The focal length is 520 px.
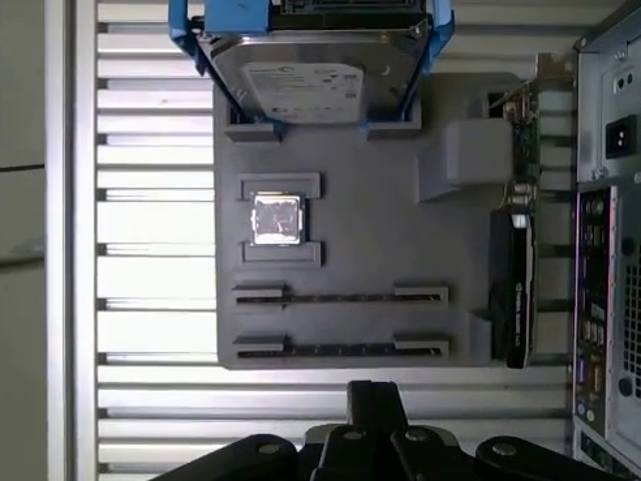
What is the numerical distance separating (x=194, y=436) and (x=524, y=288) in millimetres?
251

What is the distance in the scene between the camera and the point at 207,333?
0.37 meters

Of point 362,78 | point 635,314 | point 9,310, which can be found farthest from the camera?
point 9,310

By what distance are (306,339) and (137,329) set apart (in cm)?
12.3

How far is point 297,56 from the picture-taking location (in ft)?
0.76

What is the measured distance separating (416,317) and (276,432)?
0.428ft

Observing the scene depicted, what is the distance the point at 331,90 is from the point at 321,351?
0.584 ft

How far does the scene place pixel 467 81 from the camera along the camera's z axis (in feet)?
1.17

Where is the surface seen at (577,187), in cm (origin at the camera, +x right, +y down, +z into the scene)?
(18.2, -3.8, 35.7)

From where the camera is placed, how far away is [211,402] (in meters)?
0.37

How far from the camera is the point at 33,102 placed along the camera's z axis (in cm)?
119.4

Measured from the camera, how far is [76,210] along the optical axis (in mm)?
373

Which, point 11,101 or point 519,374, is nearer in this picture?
point 519,374

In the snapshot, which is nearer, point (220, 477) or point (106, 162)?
point (220, 477)

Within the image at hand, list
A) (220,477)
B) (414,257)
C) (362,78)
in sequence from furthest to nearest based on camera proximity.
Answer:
1. (414,257)
2. (362,78)
3. (220,477)

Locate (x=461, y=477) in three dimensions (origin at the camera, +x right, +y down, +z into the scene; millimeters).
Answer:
(25, 43, 92)

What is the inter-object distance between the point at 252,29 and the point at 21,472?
52.93 inches

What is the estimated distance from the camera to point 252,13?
8.22 inches

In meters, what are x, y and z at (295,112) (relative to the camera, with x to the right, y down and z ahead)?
(-0.016, -0.080, 0.323)

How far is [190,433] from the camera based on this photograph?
0.37 meters

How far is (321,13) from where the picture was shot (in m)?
0.21

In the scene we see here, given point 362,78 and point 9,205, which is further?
point 9,205

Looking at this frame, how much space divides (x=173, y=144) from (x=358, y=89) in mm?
156
